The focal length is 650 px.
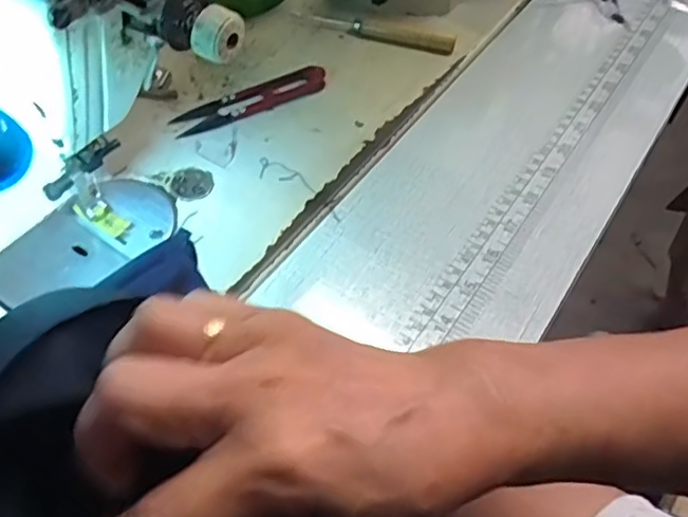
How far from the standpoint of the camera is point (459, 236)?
35.1 cm

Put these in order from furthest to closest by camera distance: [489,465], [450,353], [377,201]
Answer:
[377,201], [450,353], [489,465]

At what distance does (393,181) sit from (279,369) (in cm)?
20.4

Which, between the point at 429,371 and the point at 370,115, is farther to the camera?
the point at 370,115

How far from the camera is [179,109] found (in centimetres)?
39.8

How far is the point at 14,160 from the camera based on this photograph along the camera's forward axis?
168 mm

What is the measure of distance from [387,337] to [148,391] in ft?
0.512

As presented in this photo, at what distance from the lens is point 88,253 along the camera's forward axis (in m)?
0.328

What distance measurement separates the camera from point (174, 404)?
17.6 centimetres

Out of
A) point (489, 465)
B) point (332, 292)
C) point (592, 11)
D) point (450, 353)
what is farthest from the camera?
point (592, 11)

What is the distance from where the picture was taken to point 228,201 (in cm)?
35.6

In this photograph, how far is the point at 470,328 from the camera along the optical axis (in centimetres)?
31.7

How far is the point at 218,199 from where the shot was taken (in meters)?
0.355

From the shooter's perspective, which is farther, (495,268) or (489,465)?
(495,268)

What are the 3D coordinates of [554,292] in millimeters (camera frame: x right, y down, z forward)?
(104, 17, 333)

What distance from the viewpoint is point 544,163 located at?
0.391m

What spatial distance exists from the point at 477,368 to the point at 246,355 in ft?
0.281

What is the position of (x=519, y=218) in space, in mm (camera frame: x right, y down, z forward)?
(96, -22, 363)

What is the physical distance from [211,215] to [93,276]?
0.068 m

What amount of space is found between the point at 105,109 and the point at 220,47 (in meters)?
0.066

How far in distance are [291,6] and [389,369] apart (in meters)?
0.336

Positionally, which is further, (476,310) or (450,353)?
(476,310)

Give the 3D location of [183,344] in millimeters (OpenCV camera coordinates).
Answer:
(-46, 25, 188)
